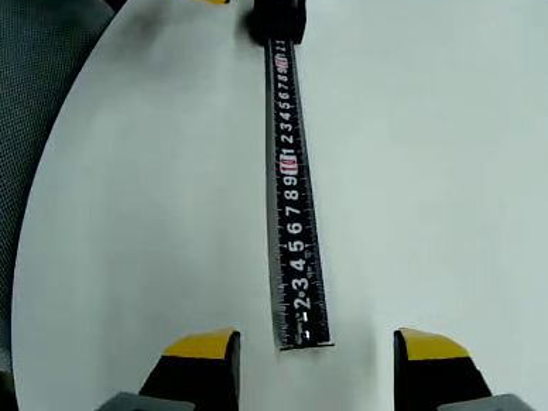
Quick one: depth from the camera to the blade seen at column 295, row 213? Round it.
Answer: roughly 6 in
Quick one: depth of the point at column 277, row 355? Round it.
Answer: roughly 6 in
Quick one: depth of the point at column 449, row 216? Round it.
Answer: roughly 6 in
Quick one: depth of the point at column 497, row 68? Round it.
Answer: roughly 9 in
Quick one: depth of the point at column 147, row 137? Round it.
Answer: roughly 8 in
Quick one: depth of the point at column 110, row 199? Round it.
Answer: roughly 7 in
